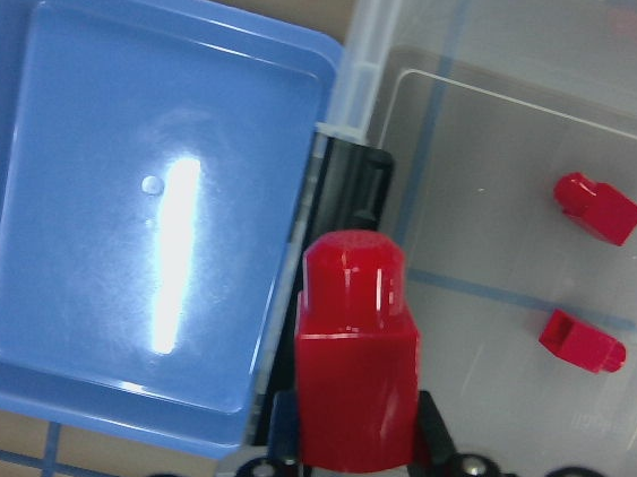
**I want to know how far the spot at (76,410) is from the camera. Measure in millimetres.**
Its depth is about 403 mm.

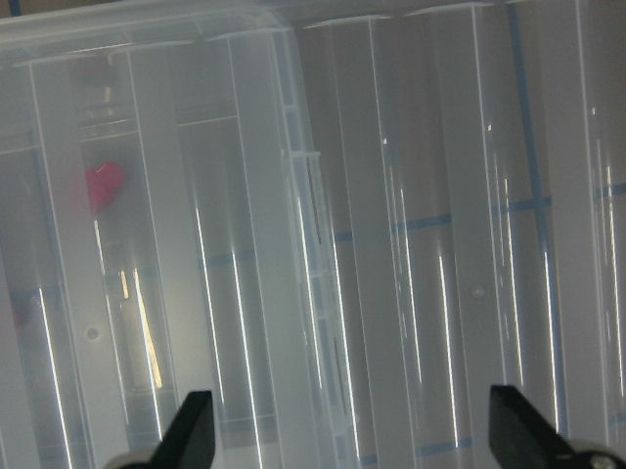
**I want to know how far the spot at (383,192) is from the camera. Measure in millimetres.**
Its depth is about 459 mm.

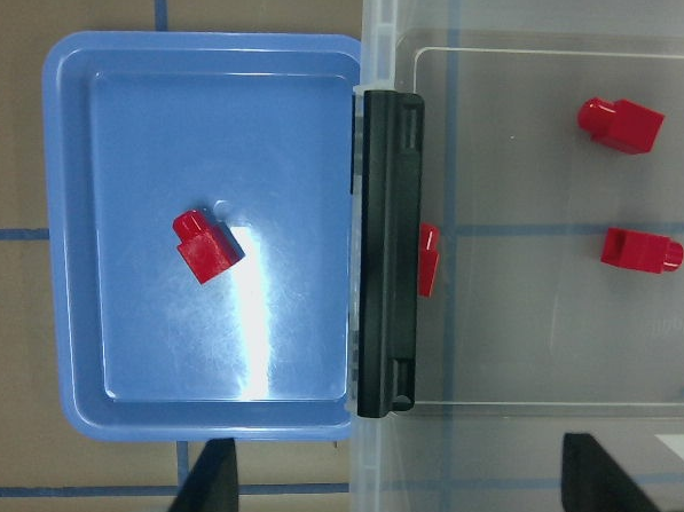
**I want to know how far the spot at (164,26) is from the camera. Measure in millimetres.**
Its depth is about 431 mm.

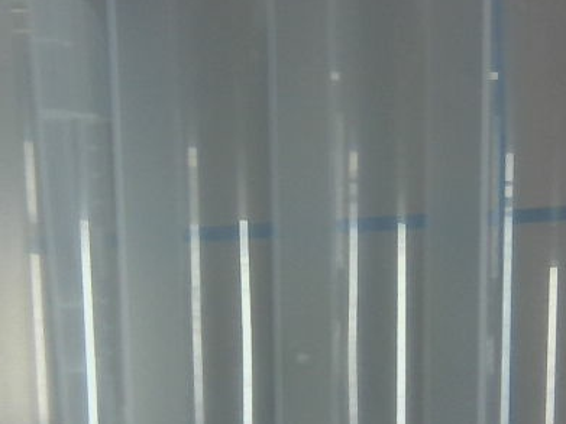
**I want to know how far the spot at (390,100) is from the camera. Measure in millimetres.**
Its depth is about 446 mm.

